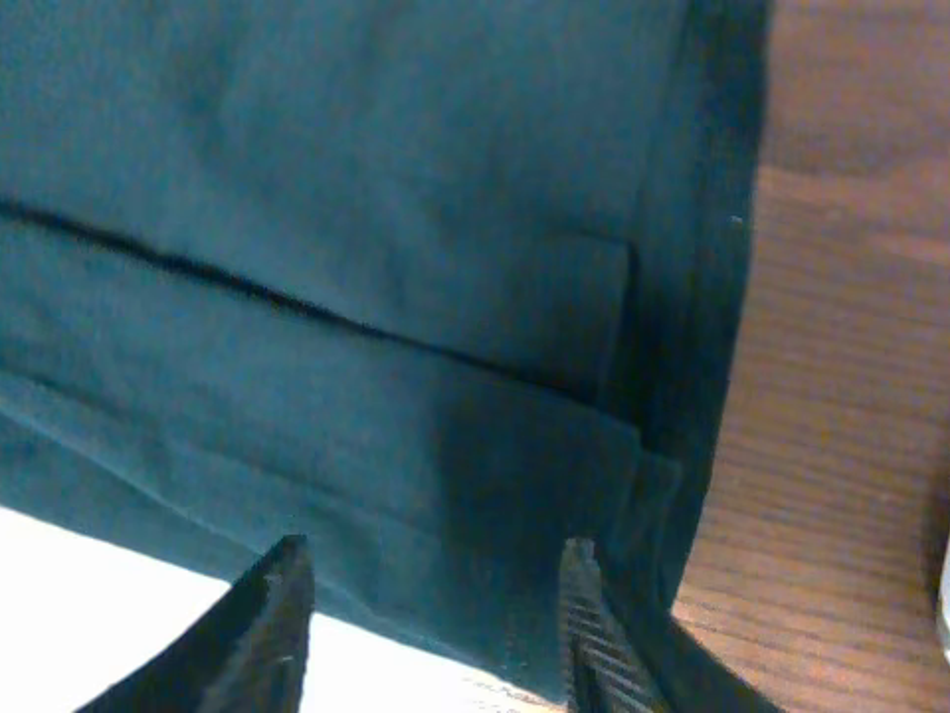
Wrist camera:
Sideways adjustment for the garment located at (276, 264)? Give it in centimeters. left by 3.8
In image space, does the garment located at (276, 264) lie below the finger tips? no
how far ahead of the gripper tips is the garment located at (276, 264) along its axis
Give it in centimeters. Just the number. 7.5
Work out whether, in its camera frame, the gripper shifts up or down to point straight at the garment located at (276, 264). up
